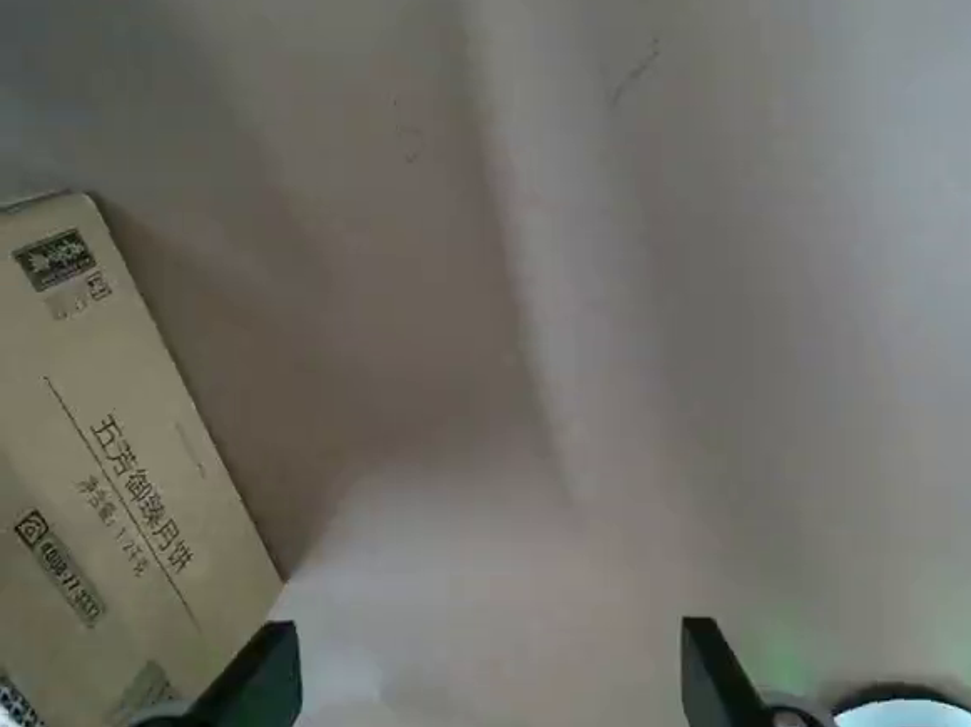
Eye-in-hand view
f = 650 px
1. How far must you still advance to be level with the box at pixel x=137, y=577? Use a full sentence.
The approach depth from the fingertips to the box at pixel x=137, y=577 is about 24.8 centimeters.
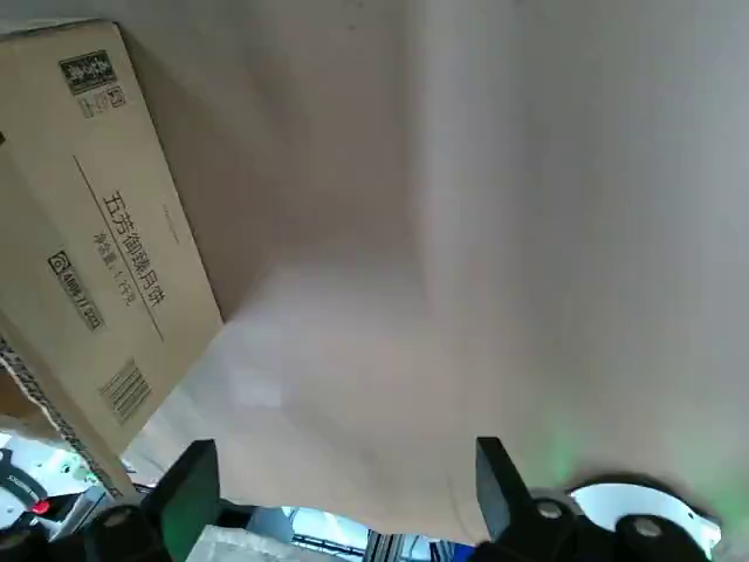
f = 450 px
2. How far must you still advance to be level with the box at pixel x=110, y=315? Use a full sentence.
The approach depth from the fingertips to the box at pixel x=110, y=315 is about 25.4 centimeters.
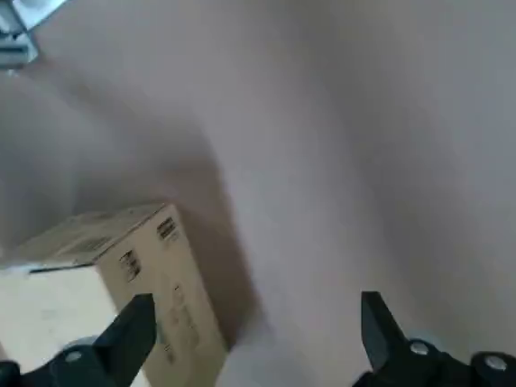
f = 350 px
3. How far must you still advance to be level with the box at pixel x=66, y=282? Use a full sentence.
The approach depth from the fingertips to the box at pixel x=66, y=282 is about 28.8 centimeters.
